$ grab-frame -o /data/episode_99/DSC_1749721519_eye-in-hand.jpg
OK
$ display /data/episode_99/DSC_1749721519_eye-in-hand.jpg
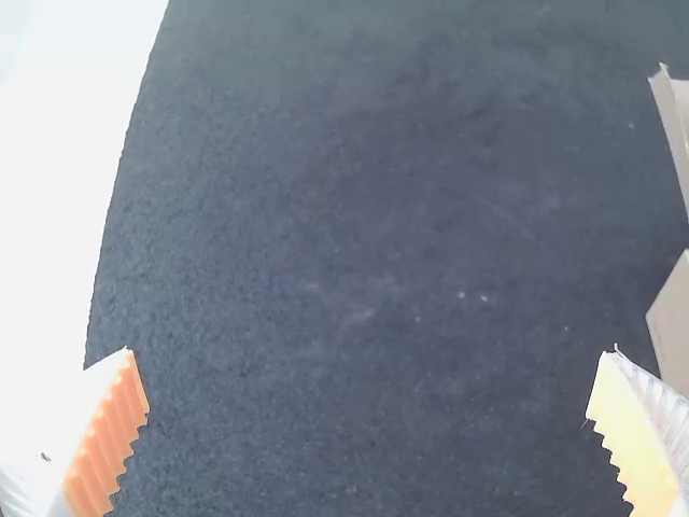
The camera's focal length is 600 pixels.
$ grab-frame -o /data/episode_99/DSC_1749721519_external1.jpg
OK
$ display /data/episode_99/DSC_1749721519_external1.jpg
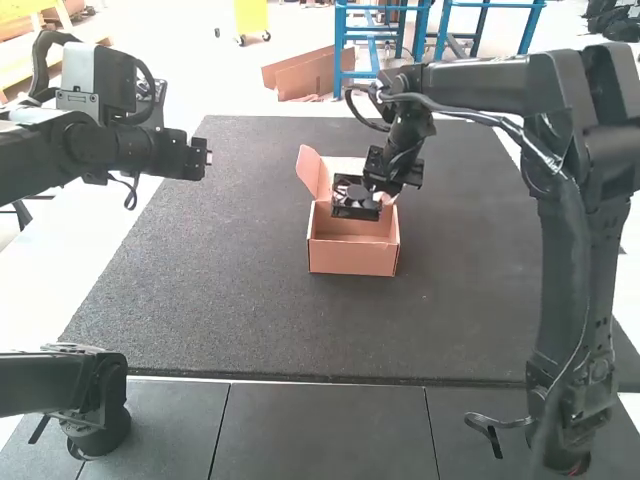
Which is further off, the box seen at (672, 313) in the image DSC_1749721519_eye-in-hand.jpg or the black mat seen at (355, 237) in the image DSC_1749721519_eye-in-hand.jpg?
the black mat

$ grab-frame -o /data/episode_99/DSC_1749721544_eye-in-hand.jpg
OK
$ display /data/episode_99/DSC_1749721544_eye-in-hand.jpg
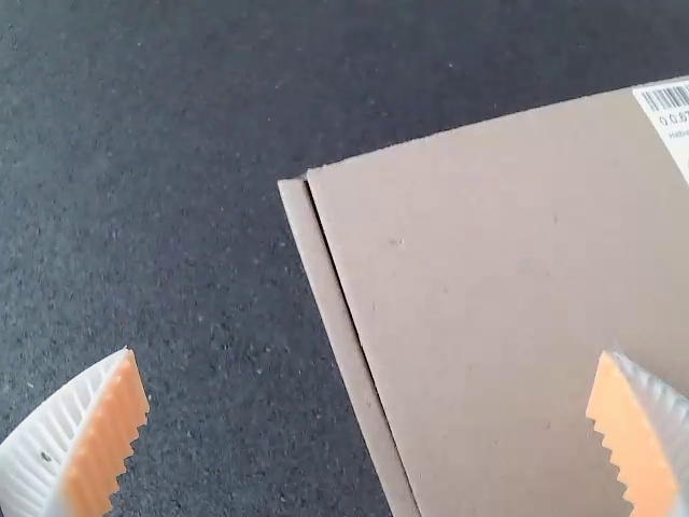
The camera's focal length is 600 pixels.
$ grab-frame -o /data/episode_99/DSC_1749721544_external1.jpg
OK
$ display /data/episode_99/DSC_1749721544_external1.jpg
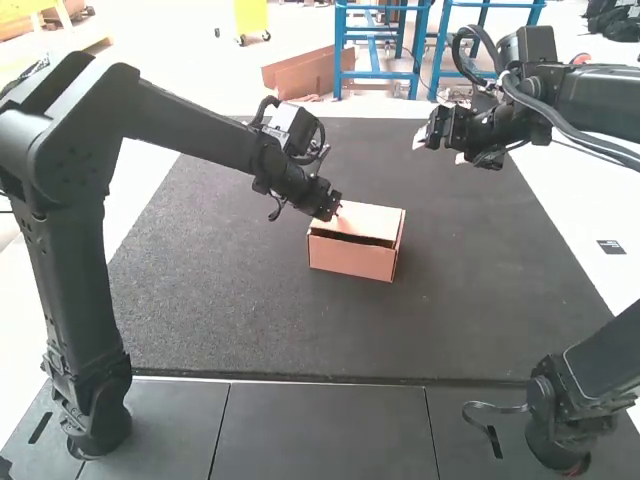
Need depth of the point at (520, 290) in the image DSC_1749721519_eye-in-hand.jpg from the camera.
416 millimetres

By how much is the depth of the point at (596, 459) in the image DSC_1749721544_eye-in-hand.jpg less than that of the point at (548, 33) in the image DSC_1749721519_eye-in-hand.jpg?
474 millimetres

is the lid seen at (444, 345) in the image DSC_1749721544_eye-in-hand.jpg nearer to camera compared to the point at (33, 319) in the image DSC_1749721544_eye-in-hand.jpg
yes

